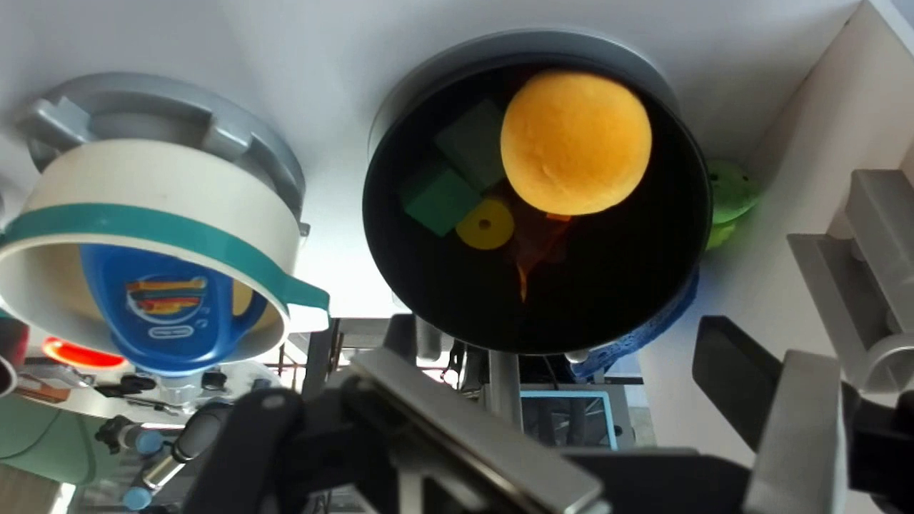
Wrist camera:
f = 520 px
If the items were numbered upward starting from the bottom of the picture, which of the blue bottle near (163, 297) or the orange ball gets the smaller number? Answer: The blue bottle
Suppose a straight sweep across the picture passes the yellow disc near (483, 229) and then the blue bottle near (163, 297). Does it end on the right or left side? Answer: Left
Which statement about distance from the camera is true: the orange ball is nearer or the yellow disc is nearer? Answer: The orange ball is nearer
With x increasing rightward in the image, would sorting the list [the blue bottle near (163, 297), the orange ball] by descending x leave it unchanged? Answer: No
If the robot must push one through a tight opening, which is the riskier choice, the orange ball or the yellow disc? Answer: The orange ball
Suppose a person claims the orange ball is closer to the lens than the yellow disc. Is that person wrong or right? Answer: Right
